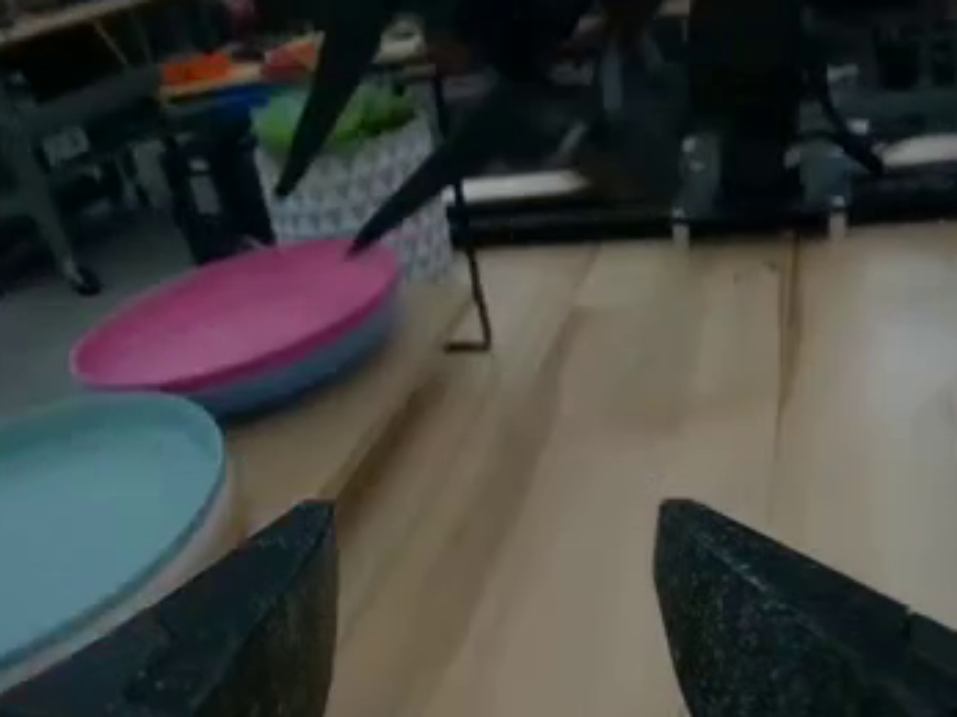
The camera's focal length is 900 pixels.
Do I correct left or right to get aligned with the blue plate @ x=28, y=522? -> I'd say left.
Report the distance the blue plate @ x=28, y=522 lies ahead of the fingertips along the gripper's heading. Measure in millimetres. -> 251 mm along the approach axis.
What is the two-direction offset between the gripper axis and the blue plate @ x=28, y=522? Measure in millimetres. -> It's 188 mm to the left and 131 mm down in the gripper's frame.
